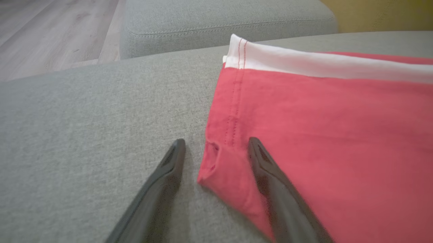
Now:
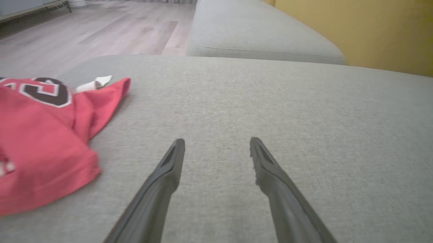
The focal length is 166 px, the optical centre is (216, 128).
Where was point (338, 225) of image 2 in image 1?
out of view
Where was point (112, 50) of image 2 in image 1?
[38, 54]
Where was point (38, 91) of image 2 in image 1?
out of view
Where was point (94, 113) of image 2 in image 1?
out of view
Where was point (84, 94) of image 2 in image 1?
out of view
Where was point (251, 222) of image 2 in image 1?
out of view
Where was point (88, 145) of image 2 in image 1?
out of view
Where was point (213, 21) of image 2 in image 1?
out of view
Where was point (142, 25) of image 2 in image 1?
[75, 12]
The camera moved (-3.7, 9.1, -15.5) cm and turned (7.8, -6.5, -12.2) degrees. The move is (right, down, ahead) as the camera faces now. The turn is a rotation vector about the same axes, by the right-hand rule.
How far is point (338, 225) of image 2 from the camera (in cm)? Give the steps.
Same point in image 1: out of view, so can't triangulate
Depth: about 12.5 cm
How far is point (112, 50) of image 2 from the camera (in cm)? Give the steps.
Same point in image 1: (38, 54)
Lens distortion: too large to triangulate
Depth: about 123.8 cm
